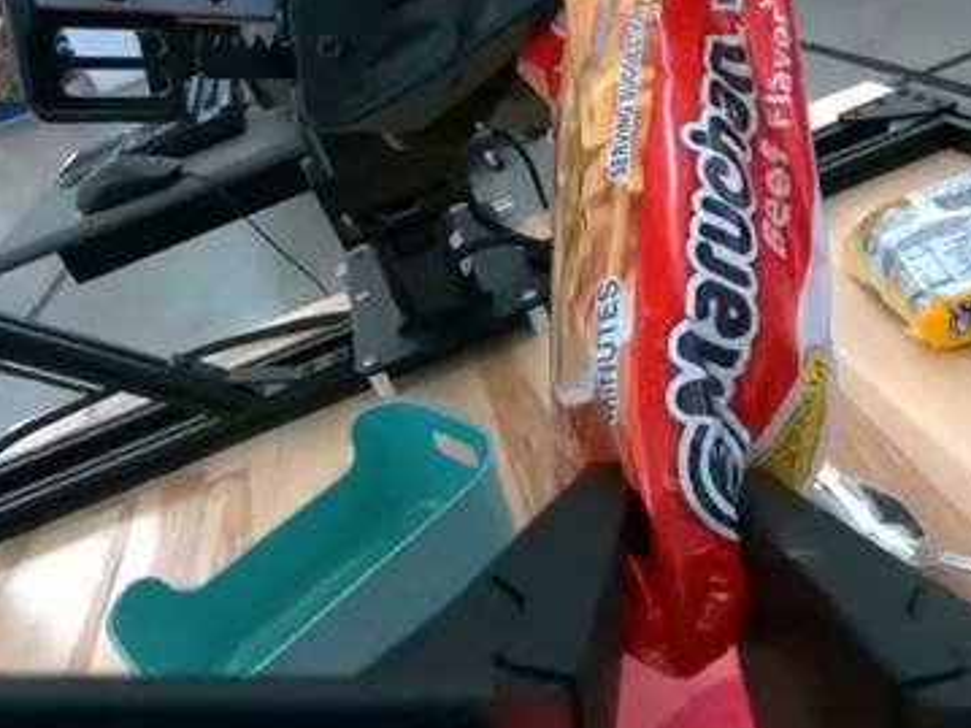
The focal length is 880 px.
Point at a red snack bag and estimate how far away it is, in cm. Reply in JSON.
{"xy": [691, 353], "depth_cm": 9.7}
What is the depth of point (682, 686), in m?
0.30
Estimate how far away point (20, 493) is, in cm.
55.3
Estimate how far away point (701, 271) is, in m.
0.10
